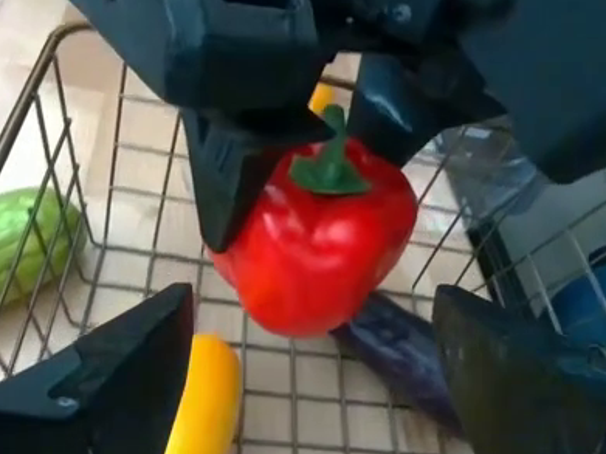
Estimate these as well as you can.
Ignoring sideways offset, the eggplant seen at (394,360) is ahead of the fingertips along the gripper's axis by 5 in.
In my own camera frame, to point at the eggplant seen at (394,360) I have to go down.
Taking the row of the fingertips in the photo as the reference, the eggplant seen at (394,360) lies below it.
